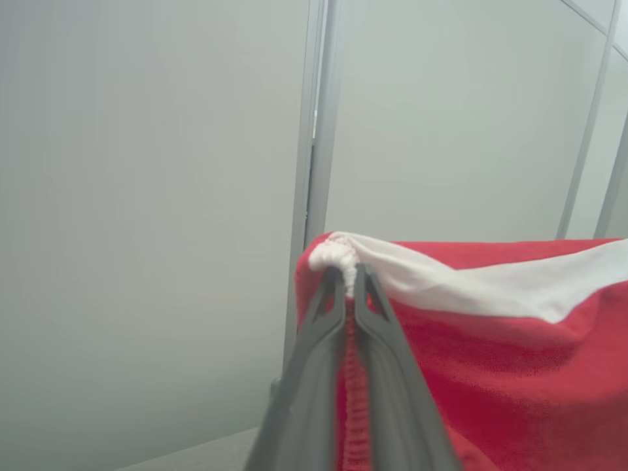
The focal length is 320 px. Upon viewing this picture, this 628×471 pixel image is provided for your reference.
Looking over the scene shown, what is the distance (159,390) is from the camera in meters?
0.598

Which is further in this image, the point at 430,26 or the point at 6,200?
the point at 430,26

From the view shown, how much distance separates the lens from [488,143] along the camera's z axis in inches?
33.45

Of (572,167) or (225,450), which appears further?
(572,167)

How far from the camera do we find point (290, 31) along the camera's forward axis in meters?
0.566

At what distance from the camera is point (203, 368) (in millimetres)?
631

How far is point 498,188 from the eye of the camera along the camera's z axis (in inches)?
35.89

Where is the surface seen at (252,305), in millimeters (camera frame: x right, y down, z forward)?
(-120, 141, 652)

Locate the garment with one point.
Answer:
(525, 373)

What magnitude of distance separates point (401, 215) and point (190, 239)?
0.472 meters

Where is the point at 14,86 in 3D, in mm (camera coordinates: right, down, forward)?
(-374, -187, 434)

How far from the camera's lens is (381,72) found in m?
0.659

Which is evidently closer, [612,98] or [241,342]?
[241,342]

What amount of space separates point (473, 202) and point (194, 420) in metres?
0.870

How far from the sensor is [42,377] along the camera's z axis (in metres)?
0.511

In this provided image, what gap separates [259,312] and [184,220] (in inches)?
9.07

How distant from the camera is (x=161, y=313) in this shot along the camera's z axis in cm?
57.4

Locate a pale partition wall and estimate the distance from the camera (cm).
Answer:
(132, 196), 52.2 cm

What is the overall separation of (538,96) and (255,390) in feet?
3.703
